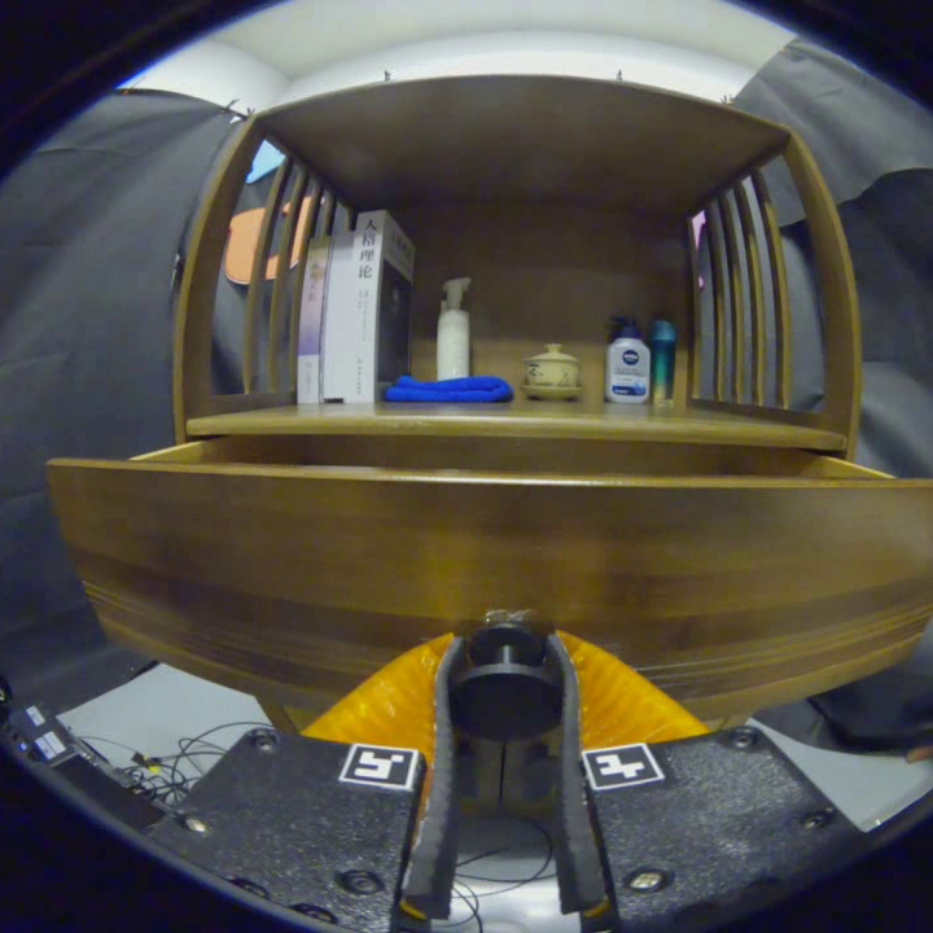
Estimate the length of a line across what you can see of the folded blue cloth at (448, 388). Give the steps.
Actual span ~ 14.1 cm
Endpoints: (388, 388), (512, 388)
Apparent span = 512 - 388 = 124 px
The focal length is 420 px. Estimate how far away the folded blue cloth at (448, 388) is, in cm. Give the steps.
Distance = focal length * actual span / apparent span = 420 * 14.1 / 124 = 47.8 cm
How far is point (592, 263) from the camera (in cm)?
54.5
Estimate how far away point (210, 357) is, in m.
0.276
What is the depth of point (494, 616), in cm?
14.2
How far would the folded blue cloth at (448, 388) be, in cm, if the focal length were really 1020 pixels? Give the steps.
Distance = focal length * actual span / apparent span = 1020 * 14.1 / 124 = 116.0 cm
